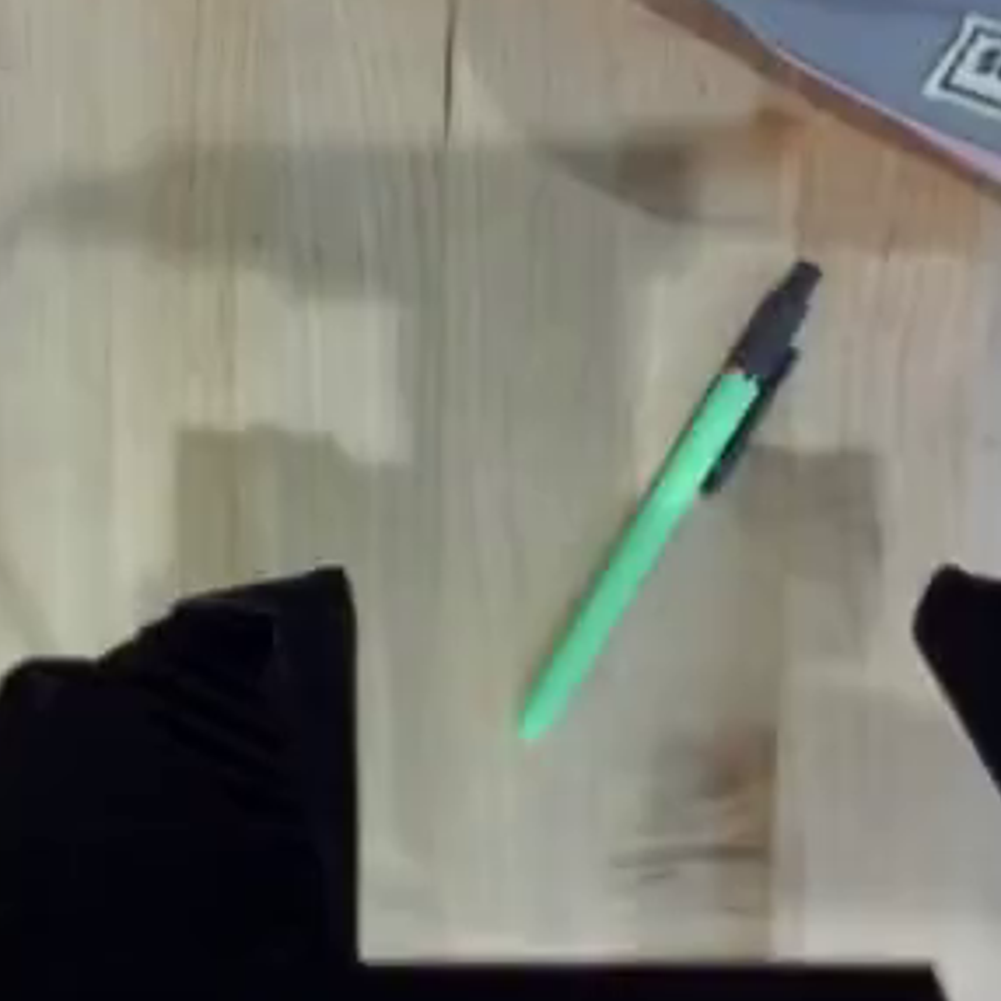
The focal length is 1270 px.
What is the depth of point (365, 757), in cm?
36.0
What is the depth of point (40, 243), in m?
0.348
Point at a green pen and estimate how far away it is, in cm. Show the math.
Position in the image: (652, 509)
Opposite edges: (531, 737), (816, 267)
Apparent size = √((816 - 531)² + (737 - 267)²) = 550 px
Actual size ≈ 14.4 cm
Depth = focal length · actual size / apparent size = 1270 · 14.4 / 550 = 33.3 cm
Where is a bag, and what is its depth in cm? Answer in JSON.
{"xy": [992, 29], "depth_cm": 26.5}
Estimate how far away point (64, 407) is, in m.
0.354
